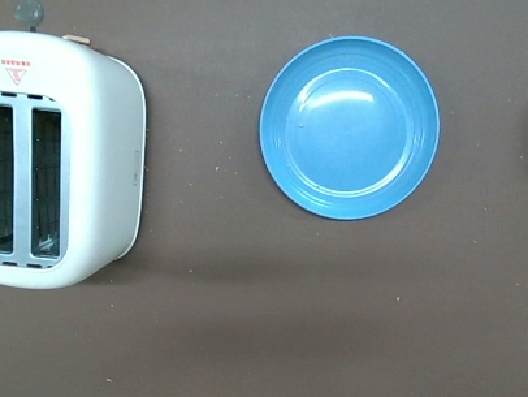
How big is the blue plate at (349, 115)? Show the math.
Physical size ≈ 19.7 cm
Edges: (349, 37), (349, 219)
Apparent size = 219 − 37 = 182 px
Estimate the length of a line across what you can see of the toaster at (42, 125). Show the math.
Physical size ≈ 21.4 cm
Edges: (30, 286), (49, 36)
Apparent size = √((49 − 30)² + (286 − 36)²) = 251 px
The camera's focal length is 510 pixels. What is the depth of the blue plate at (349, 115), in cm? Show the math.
Depth = focal length × physical size ÷ apparent size = 510 × 19.7 ÷ 182 = 55.2 cm
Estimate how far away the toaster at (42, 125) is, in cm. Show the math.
Depth = focal length × physical size ÷ apparent size = 510 × 21.4 ÷ 251 = 43.5 cm
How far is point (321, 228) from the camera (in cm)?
60.2
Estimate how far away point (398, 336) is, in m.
0.63
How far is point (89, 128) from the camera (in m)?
0.42
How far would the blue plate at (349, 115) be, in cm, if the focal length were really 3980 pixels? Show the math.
Depth = focal length × physical size ÷ apparent size = 3980 × 19.7 ÷ 182 = 430.8 cm
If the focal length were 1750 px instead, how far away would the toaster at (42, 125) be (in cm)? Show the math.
Depth = focal length × physical size ÷ apparent size = 1750 × 21.4 ÷ 251 = 149.2 cm
